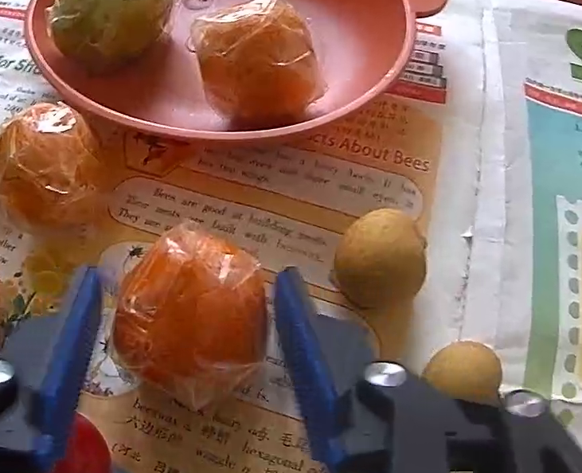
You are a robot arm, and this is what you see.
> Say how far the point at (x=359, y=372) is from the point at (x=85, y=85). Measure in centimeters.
13.5 centimeters
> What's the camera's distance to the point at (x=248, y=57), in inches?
5.4 inches
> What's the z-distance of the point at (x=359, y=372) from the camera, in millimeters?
90 millimeters
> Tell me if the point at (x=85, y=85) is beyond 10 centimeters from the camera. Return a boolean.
true
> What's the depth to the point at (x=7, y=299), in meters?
0.135 meters
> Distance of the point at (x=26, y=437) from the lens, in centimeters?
6.5 centimeters
